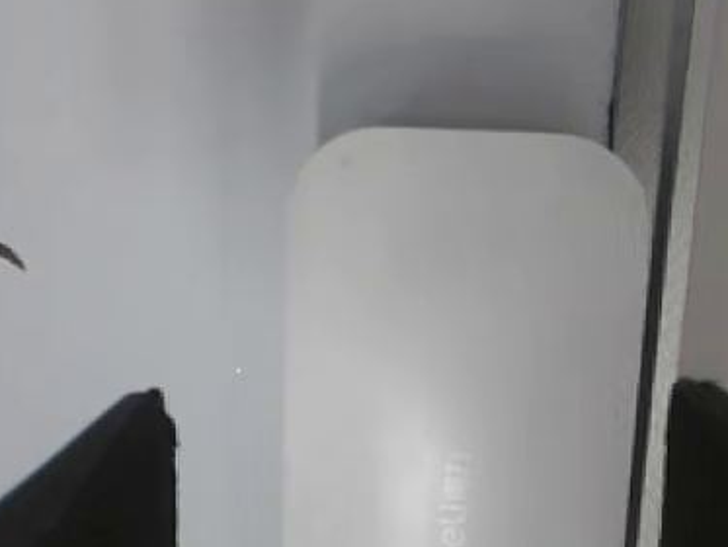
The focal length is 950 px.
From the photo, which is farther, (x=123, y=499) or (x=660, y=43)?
(x=660, y=43)

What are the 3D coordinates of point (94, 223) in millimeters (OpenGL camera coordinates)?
(-54, 10, -198)

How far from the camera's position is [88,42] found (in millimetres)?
189

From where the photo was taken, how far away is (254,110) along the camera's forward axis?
0.621ft

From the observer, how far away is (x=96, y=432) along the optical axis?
10.5 centimetres

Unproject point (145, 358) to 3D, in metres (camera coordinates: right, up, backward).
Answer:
(-0.046, -0.018, -0.205)

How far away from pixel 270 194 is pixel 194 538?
0.079 metres

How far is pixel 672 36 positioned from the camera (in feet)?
0.590

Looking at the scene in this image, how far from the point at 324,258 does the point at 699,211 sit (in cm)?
7.9

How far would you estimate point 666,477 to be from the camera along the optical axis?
118mm

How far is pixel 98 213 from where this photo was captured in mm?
198

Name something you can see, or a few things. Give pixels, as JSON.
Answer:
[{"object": "eraser", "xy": [463, 446]}]

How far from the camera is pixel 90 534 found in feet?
0.307

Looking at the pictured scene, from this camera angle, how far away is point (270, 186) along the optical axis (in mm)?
193

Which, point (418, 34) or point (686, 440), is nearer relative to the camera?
point (686, 440)

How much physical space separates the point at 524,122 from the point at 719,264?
5.1 centimetres

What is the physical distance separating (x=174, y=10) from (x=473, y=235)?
0.073 meters

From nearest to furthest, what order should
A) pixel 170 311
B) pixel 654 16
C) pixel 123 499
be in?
pixel 123 499 < pixel 654 16 < pixel 170 311
